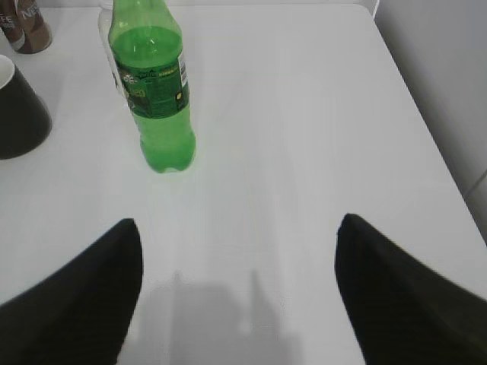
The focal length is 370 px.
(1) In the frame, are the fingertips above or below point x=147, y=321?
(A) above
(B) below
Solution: A
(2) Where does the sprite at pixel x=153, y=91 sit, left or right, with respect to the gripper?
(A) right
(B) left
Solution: B
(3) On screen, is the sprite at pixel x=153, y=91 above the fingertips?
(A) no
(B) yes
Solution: B
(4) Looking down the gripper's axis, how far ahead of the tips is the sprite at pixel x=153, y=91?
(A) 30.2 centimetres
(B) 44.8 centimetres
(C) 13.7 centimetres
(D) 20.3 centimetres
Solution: D
